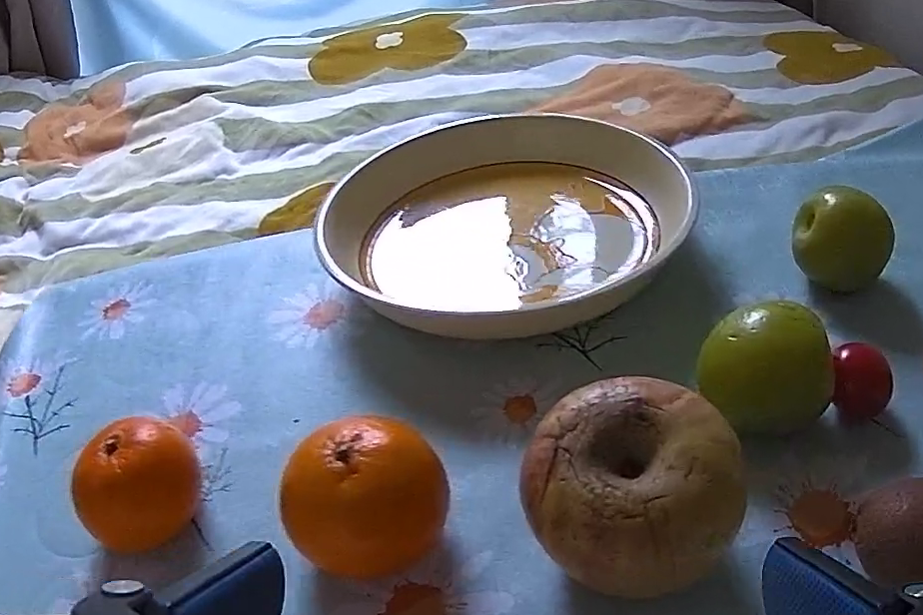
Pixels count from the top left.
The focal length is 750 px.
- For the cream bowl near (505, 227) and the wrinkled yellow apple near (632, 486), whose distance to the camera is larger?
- The cream bowl.
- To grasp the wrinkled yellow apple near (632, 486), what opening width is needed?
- 7.0 centimeters.
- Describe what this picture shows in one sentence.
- Several fruits, including two oranges, two green ones and a wrinkled apple, sit around an empty cream bowl on a light blue daisy-print cloth, with striped floral bedding behind and gripper jaws at the bottom edge.
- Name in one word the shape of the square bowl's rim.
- Round
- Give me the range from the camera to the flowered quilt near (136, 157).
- 96.3 centimeters.
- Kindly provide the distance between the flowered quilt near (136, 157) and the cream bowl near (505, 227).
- 83.1 centimeters.
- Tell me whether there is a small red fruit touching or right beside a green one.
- Yes, on the right side.
